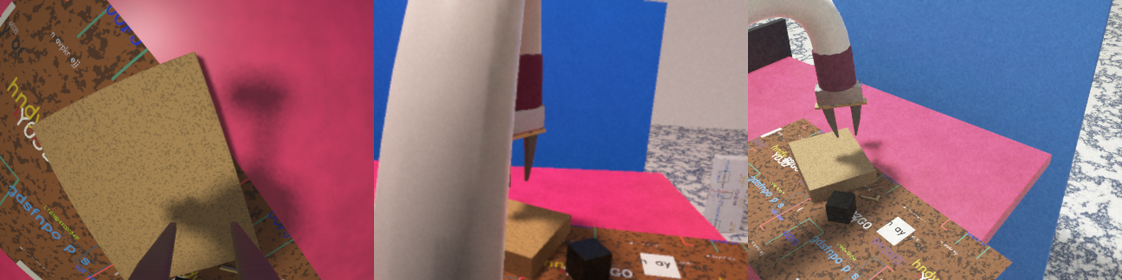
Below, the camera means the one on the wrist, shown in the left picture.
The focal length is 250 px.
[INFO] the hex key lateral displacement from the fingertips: 2.8cm to the right.
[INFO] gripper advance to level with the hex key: 7.5cm.
